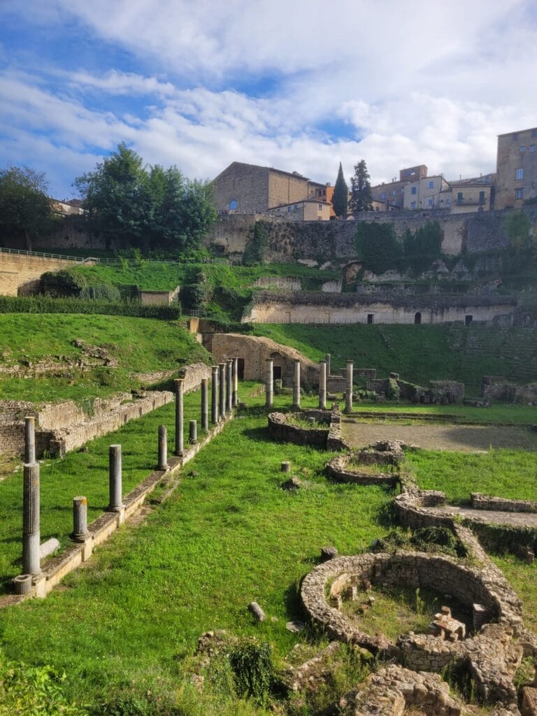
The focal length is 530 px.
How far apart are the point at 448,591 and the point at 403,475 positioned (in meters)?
6.10

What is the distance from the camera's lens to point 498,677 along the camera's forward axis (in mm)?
6770

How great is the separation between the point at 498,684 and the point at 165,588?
5.29 meters

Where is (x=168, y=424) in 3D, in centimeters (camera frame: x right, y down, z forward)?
(-418, 277, 2214)

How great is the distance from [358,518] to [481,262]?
184 ft

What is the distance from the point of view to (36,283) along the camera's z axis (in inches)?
1727

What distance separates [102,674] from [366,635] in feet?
12.2

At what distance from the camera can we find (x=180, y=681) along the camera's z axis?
20.9 feet

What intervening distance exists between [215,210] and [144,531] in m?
54.0

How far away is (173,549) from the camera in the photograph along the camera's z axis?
1067 cm

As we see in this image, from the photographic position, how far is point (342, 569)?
32.6ft

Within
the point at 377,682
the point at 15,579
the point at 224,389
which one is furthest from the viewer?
the point at 224,389

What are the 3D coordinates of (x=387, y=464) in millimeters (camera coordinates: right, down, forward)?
(4032, 3628, 17969)

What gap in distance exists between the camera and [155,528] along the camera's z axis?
38.8 ft

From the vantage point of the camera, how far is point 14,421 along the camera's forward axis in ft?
56.2

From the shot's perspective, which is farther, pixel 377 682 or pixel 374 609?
pixel 374 609

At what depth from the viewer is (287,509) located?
1347 cm

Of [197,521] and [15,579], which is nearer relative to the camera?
[15,579]

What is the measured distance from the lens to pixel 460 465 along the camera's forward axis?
1808 cm

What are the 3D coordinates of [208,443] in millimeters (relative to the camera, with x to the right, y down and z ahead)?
(-2363, 3385, 20875)

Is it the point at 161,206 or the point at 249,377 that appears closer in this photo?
the point at 249,377

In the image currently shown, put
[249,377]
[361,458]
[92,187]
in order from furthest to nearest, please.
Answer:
[92,187] > [249,377] > [361,458]

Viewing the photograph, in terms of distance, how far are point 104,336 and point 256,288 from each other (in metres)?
24.2
